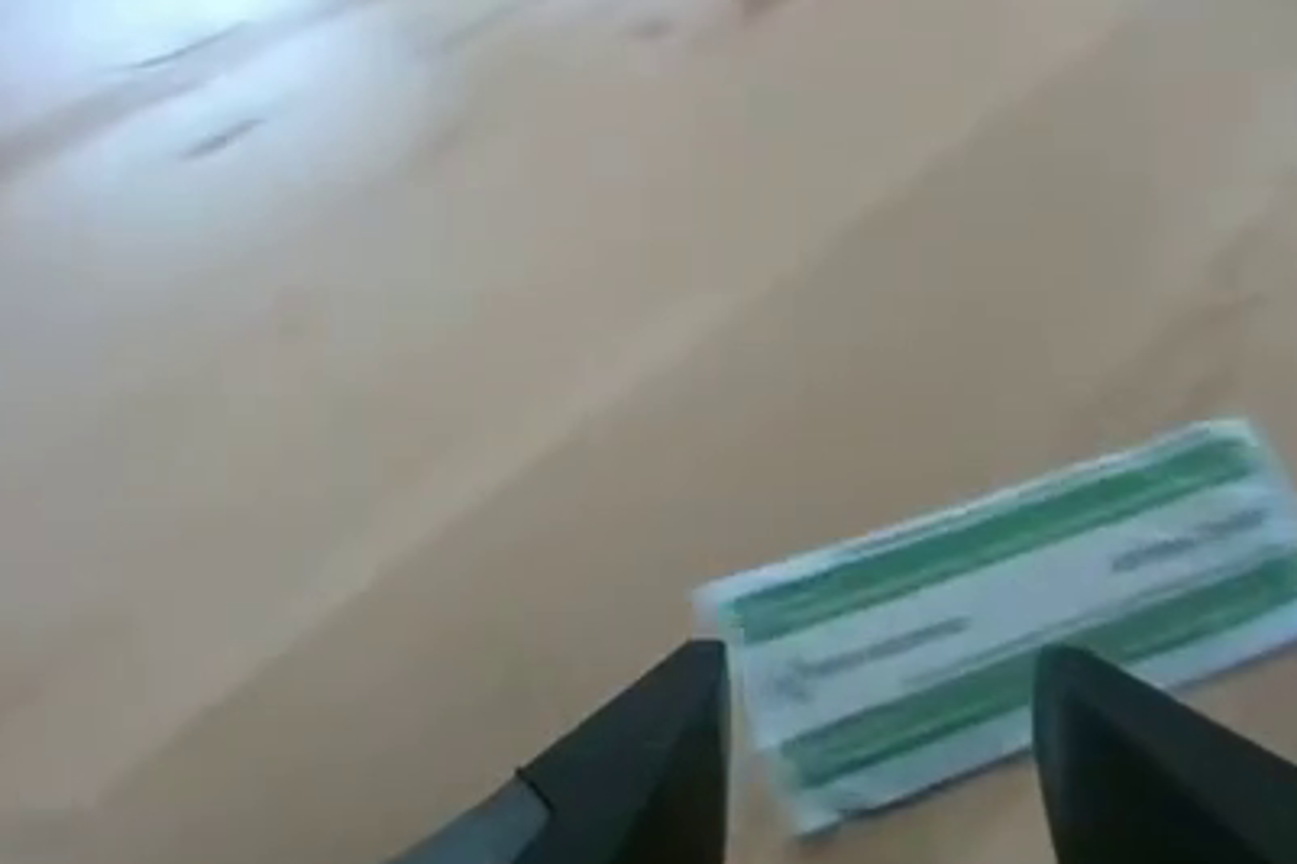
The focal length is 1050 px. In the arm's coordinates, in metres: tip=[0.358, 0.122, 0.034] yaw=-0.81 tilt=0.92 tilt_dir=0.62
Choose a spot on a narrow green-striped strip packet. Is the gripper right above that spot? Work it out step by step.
Narrow green-striped strip packet: at (1023, 616)
Going straight down, the gripper lands at: (844, 787)
Error right in the picture ≈ 0.026 m
Error up in the picture ≈ 0.025 m
Picture right, in the arm's axes = (cos(yaw), sin(yaw)) = (cos(-0.81), sin(-0.81)) = (0.689, -0.724)
Picture up, in the arm's axes = (-sin(yaw), cos(yaw)) = (0.724, 0.689)
Move = error right × picture right + error up × picture up = 0.026 × (0.689, -0.724) + 0.025 × (0.724, 0.689) = (0.036, -0.002) m
Goal = tip + move = (0.358, 0.122) + (0.036, -0.002) = (0.394, 0.120) m
Length of the move = √(0.036² + (-0.002)²) = 0.036 m
Lined up (within 0.02 m)? 0.036 ≥ 0.02, so no
